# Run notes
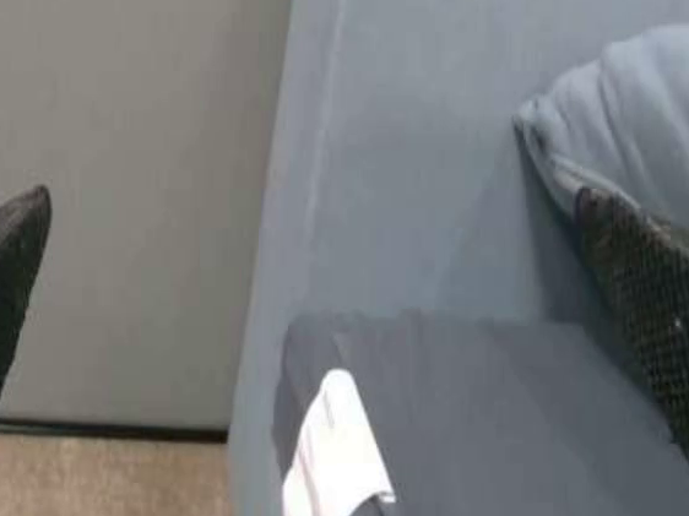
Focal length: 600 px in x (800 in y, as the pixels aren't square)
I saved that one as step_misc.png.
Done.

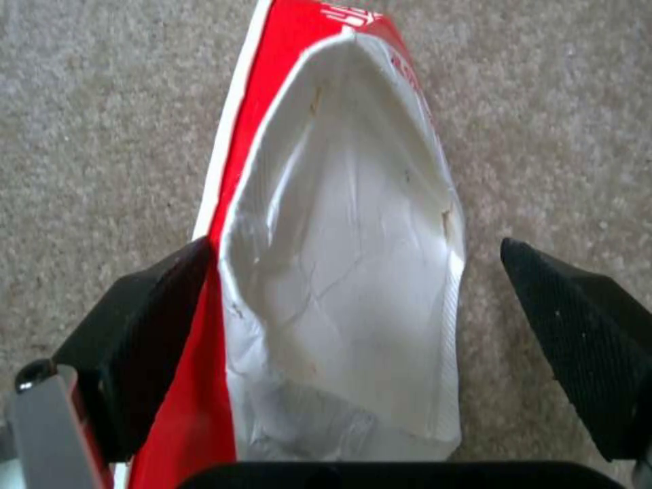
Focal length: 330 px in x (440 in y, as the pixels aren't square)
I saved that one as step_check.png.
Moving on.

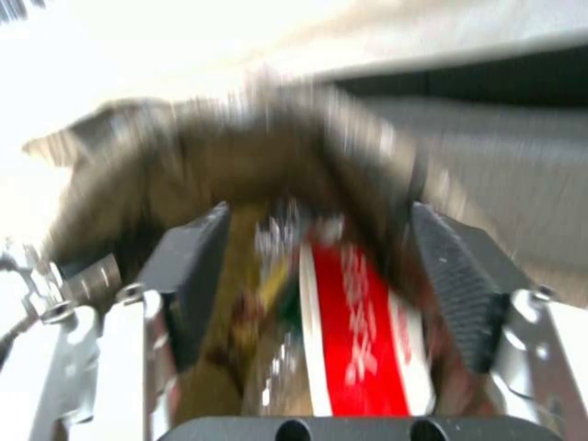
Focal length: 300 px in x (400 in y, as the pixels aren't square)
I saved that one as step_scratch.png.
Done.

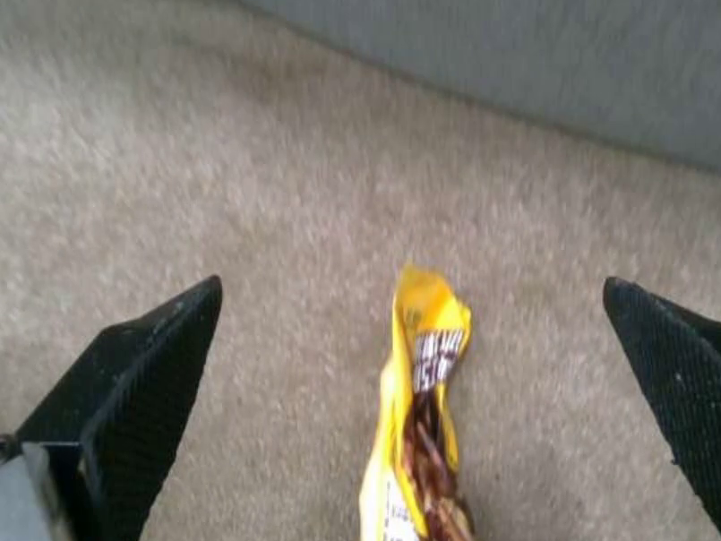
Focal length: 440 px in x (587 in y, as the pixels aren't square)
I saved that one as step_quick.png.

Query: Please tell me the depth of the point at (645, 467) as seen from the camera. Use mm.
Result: Around 235 mm.
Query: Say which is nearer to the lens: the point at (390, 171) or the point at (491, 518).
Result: The point at (491, 518).
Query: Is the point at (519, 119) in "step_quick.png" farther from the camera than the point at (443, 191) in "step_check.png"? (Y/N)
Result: Y.
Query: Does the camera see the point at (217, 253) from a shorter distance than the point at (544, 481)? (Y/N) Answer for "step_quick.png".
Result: N.
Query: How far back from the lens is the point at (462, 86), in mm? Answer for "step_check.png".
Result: Around 146 mm.
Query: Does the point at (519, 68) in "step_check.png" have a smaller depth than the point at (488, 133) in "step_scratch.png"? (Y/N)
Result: Y.
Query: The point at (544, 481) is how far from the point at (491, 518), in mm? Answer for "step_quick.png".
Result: Around 33 mm.
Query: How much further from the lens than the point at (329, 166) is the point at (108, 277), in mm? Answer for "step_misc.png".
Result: Around 168 mm.
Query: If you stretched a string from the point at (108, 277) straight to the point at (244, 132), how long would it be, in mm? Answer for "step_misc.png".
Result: Around 172 mm.
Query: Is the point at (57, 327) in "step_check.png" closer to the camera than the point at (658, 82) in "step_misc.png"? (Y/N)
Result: Y.
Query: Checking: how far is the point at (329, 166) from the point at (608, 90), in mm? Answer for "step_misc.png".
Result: Around 165 mm.
